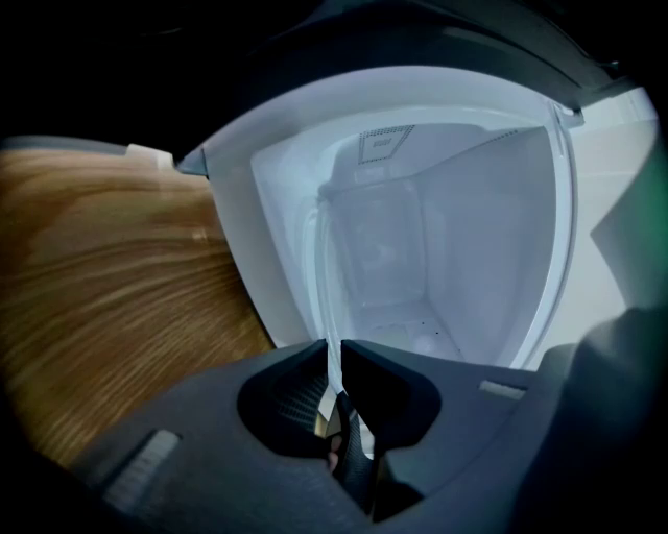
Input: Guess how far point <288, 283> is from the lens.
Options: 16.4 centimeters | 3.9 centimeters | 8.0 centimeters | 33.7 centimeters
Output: 8.0 centimeters
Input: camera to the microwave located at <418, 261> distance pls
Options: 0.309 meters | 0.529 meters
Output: 0.309 meters
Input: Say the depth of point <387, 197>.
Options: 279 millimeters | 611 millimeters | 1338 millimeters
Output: 279 millimeters
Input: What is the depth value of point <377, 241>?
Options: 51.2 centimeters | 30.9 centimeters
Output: 30.9 centimeters
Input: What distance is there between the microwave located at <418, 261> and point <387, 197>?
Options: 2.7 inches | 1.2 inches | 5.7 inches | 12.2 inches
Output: 5.7 inches
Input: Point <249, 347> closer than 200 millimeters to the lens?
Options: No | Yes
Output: Yes
